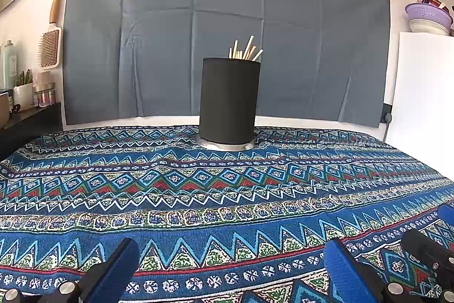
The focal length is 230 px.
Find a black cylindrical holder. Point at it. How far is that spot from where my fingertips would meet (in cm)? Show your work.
Where the fingertips would meet: at (229, 235), depth ~ 13.1 cm
Black cylindrical holder: at (230, 81), depth ~ 36.6 cm
Forward = object depth - fingertip depth = 36.6 - 13.1 = 23.5 cm
Right of the fingertips ~ 0.0 cm
Down from the fingertips ~ -19.5 cm
Total distance = sqrt(forward**2 + right**2 + down**2) = sqrt(23.5**2 + 0.0**2 + (-19.5)**2) = 30.5 cm
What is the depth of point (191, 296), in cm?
14.2
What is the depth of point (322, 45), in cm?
63.0
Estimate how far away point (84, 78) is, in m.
0.51
